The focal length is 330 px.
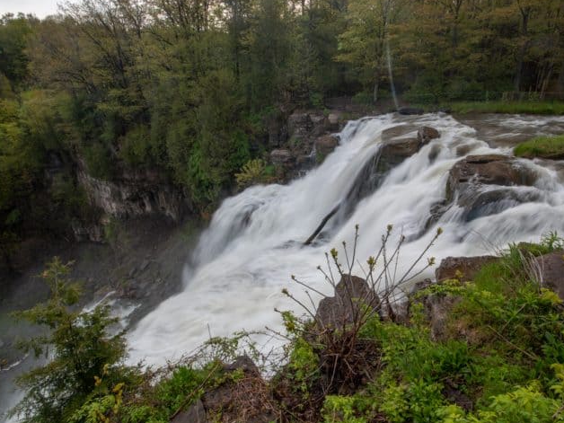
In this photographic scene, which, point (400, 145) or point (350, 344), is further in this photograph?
point (400, 145)

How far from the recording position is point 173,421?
143 inches

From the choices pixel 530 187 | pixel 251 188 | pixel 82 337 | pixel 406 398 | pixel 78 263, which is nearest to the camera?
pixel 406 398

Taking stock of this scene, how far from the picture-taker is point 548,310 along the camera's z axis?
2.87 meters

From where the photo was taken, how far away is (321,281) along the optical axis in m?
8.24

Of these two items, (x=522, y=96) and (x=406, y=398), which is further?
(x=522, y=96)

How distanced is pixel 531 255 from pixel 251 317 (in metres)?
5.71

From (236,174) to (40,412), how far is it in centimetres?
1249

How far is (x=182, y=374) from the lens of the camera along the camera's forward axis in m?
4.10

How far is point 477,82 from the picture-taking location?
19.0 meters

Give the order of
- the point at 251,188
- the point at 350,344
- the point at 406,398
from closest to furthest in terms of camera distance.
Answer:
the point at 406,398
the point at 350,344
the point at 251,188

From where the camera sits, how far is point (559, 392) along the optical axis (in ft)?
6.18

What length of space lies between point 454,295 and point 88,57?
2390 cm

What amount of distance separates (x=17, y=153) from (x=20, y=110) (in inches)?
159

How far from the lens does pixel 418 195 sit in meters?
8.92

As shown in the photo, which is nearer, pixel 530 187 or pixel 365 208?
pixel 530 187

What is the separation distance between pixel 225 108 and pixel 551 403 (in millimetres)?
17159

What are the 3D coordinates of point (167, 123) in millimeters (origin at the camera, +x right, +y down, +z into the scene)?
(-6647, -5155, 19206)

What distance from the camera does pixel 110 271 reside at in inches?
777

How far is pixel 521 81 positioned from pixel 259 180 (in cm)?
1773

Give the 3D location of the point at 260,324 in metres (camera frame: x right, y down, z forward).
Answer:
(-0.45, 2.50, 7.30)

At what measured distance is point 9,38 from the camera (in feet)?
130

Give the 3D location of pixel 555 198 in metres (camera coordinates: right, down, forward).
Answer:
(5.85, -0.29, 6.73)
